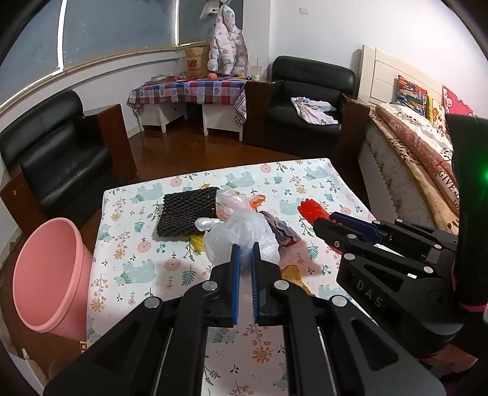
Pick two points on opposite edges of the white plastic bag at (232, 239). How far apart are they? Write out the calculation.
Real size ≈ 5.3 cm
Endpoints: (204, 244), (274, 234)
Apparent size = √((274 − 204)² + (244 − 234)²) = 71 px
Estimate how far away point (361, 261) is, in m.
0.09
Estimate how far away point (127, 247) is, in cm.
24.8
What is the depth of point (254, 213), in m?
0.14
